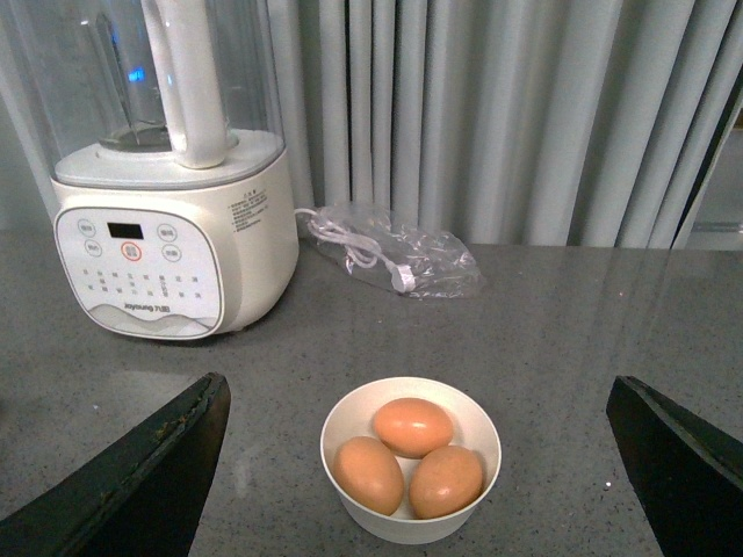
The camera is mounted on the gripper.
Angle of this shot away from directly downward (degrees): 60
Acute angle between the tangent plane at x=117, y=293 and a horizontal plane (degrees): 88
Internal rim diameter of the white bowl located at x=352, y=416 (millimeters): 108
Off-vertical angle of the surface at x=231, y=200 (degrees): 3
